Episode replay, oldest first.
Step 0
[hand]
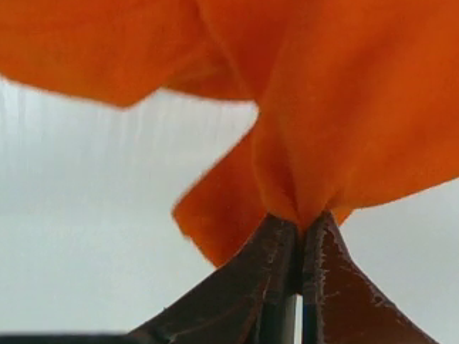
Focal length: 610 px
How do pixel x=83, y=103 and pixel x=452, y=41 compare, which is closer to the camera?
Pixel x=452, y=41.
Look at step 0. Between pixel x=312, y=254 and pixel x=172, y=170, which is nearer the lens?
Pixel x=312, y=254.
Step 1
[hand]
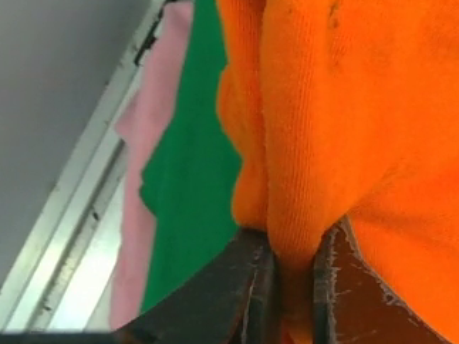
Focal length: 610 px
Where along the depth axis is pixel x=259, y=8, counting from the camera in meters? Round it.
0.12 metres.
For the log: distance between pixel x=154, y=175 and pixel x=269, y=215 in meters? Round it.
0.14 metres.
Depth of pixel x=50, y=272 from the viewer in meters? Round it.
0.34 metres.
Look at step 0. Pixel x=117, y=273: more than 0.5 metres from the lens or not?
No.
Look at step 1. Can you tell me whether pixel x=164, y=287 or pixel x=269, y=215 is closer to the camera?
Pixel x=269, y=215.
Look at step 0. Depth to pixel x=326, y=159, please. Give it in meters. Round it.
0.16 metres.
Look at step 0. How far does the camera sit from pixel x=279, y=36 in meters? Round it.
0.16 metres.
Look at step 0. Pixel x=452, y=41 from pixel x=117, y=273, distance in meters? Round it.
0.15 metres.
